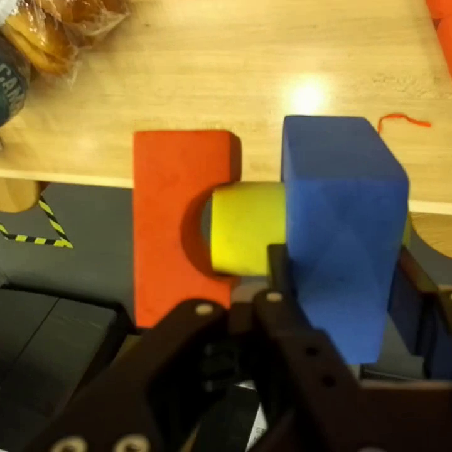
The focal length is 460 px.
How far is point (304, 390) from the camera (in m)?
0.08
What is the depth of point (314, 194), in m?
0.14
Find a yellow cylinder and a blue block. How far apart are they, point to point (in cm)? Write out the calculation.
Yellow cylinder: pixel (249, 228), depth ≈ 16.7 cm
Blue block: pixel (347, 238), depth ≈ 14.8 cm
Difference across the image ≈ 3.2 cm
Depth difference = 16.7 - 14.8 = 1.9 cm
Distance = √(difference across the image² + depth difference²) = √(3.2² + 1.9²) = 3.7 cm
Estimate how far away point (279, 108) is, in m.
0.53
